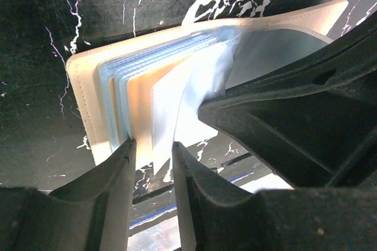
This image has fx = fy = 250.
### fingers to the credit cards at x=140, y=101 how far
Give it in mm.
34

